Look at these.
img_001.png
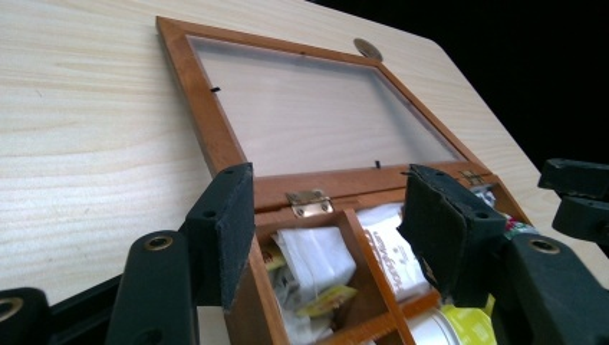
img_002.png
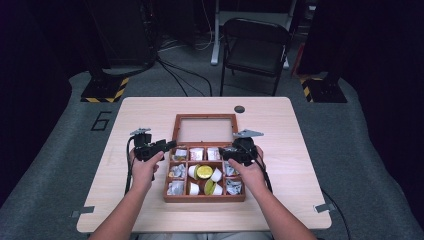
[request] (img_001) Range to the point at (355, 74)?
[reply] 14.6 inches from the camera.
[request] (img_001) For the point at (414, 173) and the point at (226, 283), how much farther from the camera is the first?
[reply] Around 0.8 inches deeper.
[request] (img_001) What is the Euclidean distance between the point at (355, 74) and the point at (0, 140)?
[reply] Around 12.6 inches, point to point.
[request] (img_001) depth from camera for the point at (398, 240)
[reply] Somewhere near 8.0 inches.
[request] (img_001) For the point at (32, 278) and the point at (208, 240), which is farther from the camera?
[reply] The point at (32, 278), by depth.
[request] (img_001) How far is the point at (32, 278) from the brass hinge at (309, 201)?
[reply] Approximately 5.1 inches.
